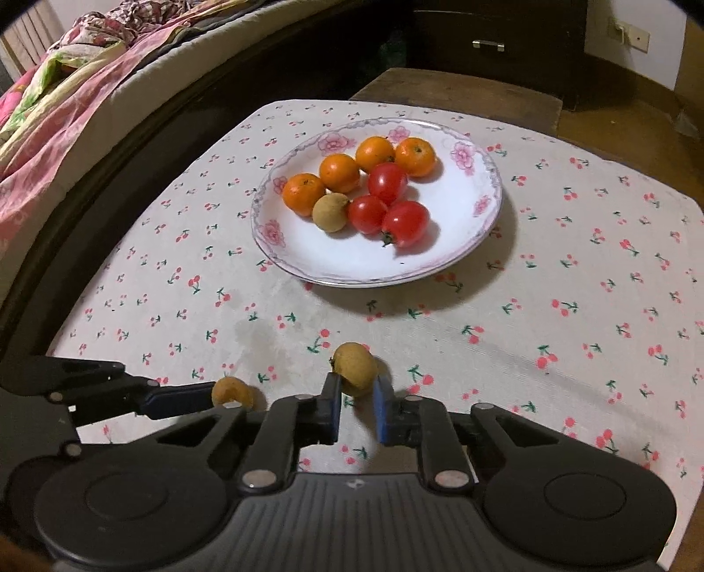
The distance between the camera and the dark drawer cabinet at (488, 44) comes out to 66 centimeters.
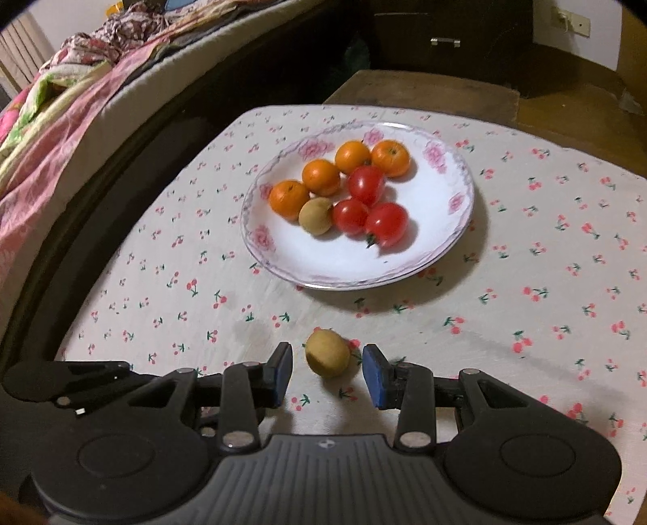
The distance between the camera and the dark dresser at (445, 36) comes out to 65 centimeters.
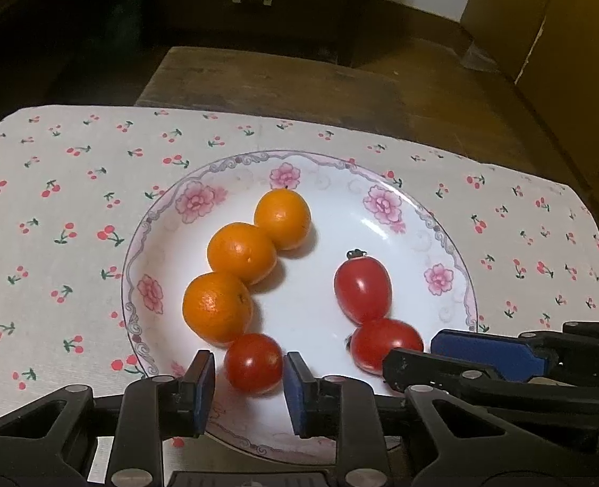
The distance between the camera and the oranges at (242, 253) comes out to 20 centimeters.
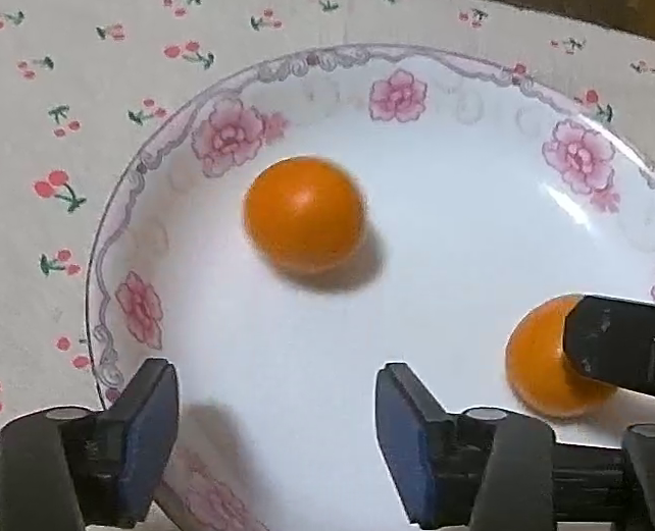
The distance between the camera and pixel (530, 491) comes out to 9 centimeters.
